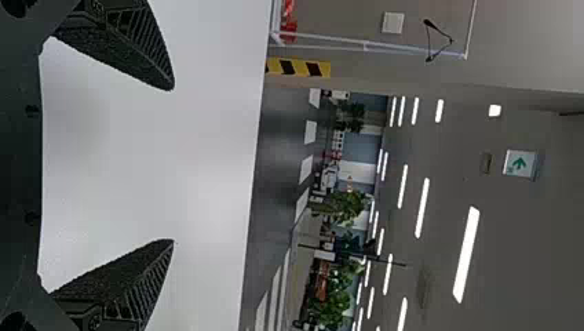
What's the depth of pixel x=311, y=197 in this frame, in m? No need to be exact. Leave out the unit.
9.5
How far from pixel x=289, y=108 is pixel x=311, y=197, in m? No need to be exact. Leave out the unit.
4.9
does pixel x=451, y=266 sit further than 10 metres away from the lens
True or false?
false
From the camera's point of view, how much farther is pixel x=310, y=210 than pixel x=289, y=108, in m? No need to be exact. Leave out the unit.
3.7
Would pixel x=237, y=196 be farther from the viewpoint than pixel x=278, y=82? True or false?
false
